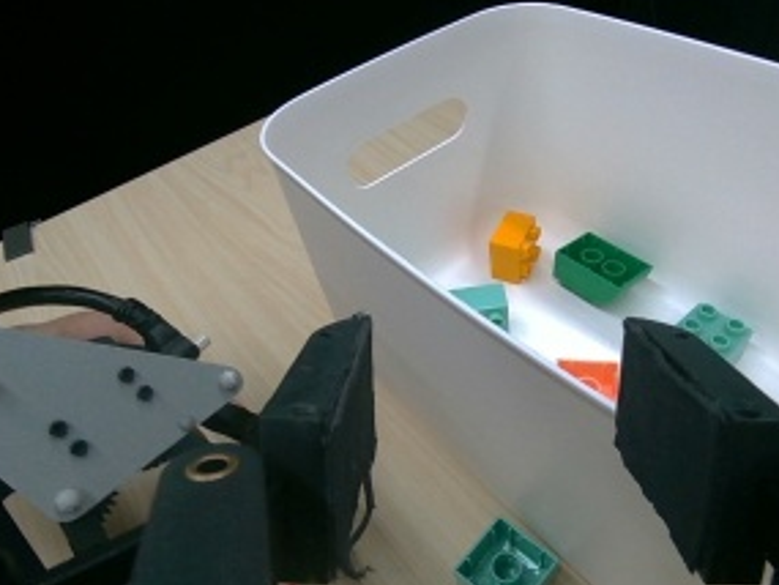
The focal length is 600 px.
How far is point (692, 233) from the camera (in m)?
0.32
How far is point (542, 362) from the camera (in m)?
0.15
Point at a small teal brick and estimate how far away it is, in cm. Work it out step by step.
Location: (731, 337)
Edge pixels: (693, 312), (745, 347)
Apparent size = sqrt((745 - 693)^2 + (347 - 312)^2) = 63 px
Actual size ≈ 3.1 cm
Depth = focal length * actual size / apparent size = 600 * 3.1 / 63 = 29.5 cm
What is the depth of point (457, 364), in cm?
20.6
